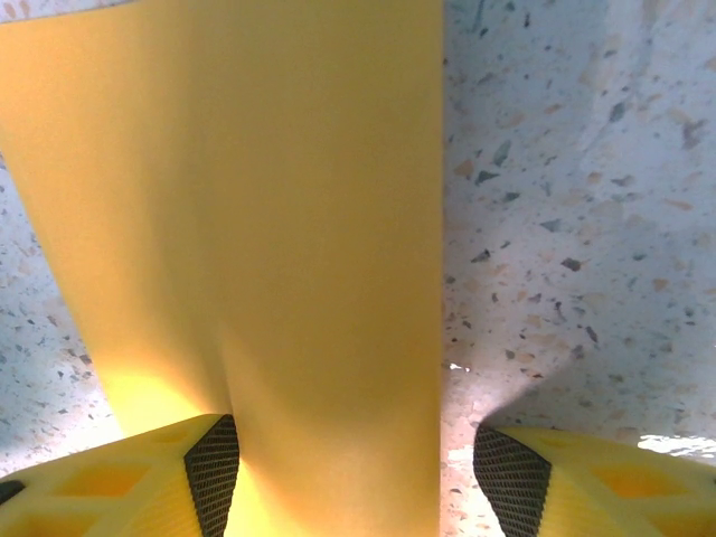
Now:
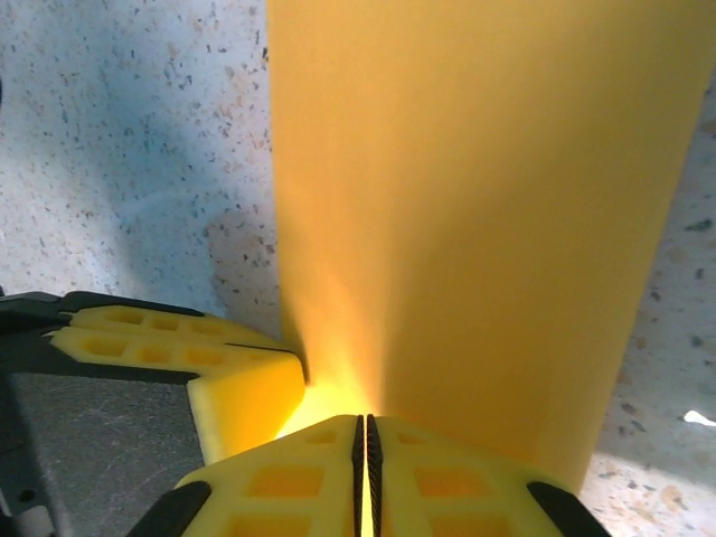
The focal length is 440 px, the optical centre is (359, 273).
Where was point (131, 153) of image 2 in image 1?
out of view
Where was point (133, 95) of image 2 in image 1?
out of view
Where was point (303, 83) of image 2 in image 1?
[58, 178]
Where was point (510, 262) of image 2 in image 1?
[333, 322]
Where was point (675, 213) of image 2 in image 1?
[459, 249]
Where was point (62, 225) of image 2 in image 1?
out of view
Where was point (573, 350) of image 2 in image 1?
[415, 388]
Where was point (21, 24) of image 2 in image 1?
out of view
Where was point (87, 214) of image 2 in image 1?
out of view
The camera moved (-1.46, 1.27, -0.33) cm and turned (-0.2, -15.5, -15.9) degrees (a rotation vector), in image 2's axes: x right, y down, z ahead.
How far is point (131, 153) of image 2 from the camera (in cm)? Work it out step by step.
In image 1: out of view, so can't triangulate
Estimated depth ≈ 15.1 cm
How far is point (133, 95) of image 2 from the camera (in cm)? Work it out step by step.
In image 1: out of view, so can't triangulate
Estimated depth ≈ 13.9 cm
